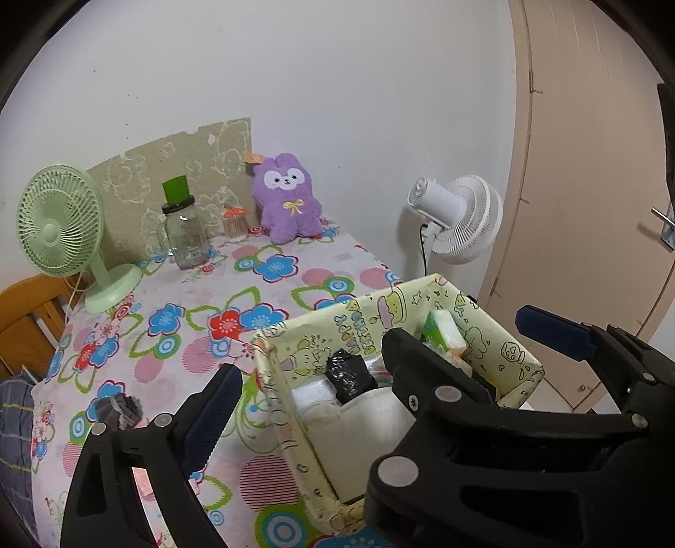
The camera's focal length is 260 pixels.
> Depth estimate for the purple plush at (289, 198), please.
510 millimeters
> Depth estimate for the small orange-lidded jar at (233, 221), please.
522 millimeters
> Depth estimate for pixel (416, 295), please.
252 millimeters
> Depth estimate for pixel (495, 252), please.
1109 millimeters
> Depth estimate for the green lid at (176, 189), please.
389 millimeters
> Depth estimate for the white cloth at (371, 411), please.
186 millimeters
